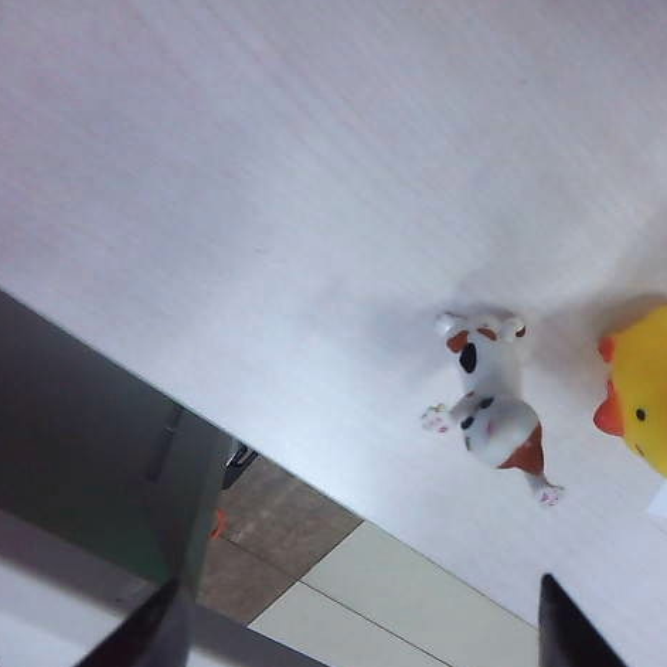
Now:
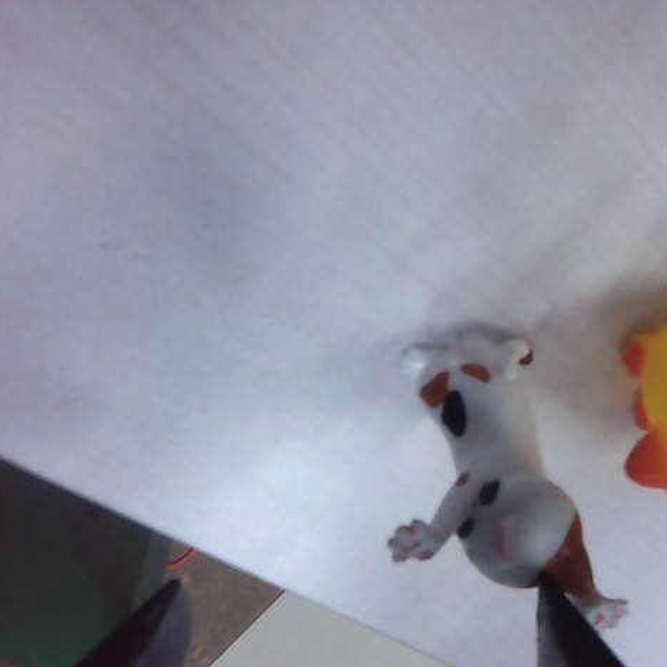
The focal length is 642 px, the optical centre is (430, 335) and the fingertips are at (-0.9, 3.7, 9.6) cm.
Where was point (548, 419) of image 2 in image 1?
[545, 390]
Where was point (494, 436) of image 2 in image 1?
[494, 374]
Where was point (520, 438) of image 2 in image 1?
[510, 377]
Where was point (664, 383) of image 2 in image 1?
[623, 362]
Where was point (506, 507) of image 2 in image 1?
[494, 410]
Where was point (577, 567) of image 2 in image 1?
[535, 457]
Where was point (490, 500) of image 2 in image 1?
[486, 406]
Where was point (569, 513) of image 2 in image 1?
[534, 421]
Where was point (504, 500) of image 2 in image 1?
[494, 406]
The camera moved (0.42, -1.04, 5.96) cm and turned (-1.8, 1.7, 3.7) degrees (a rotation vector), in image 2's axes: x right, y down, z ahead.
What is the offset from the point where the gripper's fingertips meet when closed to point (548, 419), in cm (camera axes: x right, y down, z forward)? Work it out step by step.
Same point in image 1: (545, 390)
Lens distortion: small
Without the rotation = (545, 390) rotated by (1.8, -1.7, -3.7) degrees = (528, 363)
Parallax in y = 363 - 419 = -56 px
Pixels from centre = 363 - 335 = 28 px
Depth = (focal length * move down - pixels from centre * move ahead) / parallax = (642 * (-1.04) - 28 * 5.96) / (-56) = (-667.68 - 166.88) / (-56) = -834.56 / (-56) = 14.9 cm
Right of the camera = (x - centre x) * depth / focal length = (548 - 430) * 14.9 / 642 = 2.7 cm
Down from the camera = (y - centre y) * depth / focal length = (419 - 335) * 14.9 / 642 = 1.9 cm
From the fingertips = (right, down, depth) - fingertips = (2.7, 1.9, 14.9) - (-0.9, 3.7, 9.6) = (3.6, -1.8, 5.3) cm
Between the fingers? no
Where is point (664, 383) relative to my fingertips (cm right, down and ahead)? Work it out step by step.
Same point in image 1: (623, 362)
Lens distortion: small
Without the rotation = (623, 362) rotated by (1.8, -1.7, -3.7) degrees = (603, 330)
Parallax in x = 603 - 664 = -61 px
Pixels from centre = 603 - 430 = 173 px
Depth = (focal length * move right - pixels from centre * move ahead) / parallax = (642 * 0.42 - 173 * 5.96) / (-61) = (269.64 - 1031.08) / (-61) = -761.44 / (-61) = 12.5 cm
Right of the camera = (x - centre x) * depth / focal length = (664 - 430) * 12.5 / 642 = 4.6 cm
Down from the camera = (y - centre y) * depth / focal length = (383 - 335) * 12.5 / 642 = 0.9 cm
From the fingertips = (right, down, depth) - fingertips = (4.6, 0.9, 12.5) - (-0.9, 3.7, 9.6) = (5.5, -2.8, 2.9) cm
Between the fingers? no
